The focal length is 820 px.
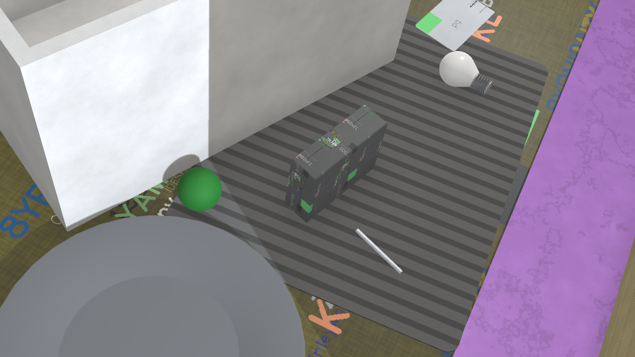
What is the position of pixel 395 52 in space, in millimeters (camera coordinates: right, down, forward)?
(83, -133, 859)

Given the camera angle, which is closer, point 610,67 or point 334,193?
point 334,193

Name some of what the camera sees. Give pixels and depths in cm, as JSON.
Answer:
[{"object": "card", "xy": [454, 21], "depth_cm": 91.1}, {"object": "box", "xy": [334, 162], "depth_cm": 69.9}, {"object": "bulb", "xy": [463, 72], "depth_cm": 83.2}]

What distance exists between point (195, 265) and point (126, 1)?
327mm

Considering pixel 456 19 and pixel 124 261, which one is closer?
pixel 124 261

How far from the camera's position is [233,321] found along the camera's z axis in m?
0.684

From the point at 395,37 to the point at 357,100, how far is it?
0.075 m

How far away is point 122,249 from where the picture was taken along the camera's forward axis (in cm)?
70.0

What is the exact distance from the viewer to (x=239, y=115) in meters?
0.753

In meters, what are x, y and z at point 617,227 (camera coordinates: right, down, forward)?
(0.622, 0.101, 1.690)

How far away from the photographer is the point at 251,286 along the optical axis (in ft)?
2.279

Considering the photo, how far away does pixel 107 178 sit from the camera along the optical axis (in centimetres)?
69.4

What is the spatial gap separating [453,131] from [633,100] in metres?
1.222

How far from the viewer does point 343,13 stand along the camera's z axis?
736 mm

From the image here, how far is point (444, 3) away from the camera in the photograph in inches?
36.40

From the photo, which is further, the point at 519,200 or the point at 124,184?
the point at 519,200

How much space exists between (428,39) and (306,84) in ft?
0.585

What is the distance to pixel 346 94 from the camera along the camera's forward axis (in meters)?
0.837
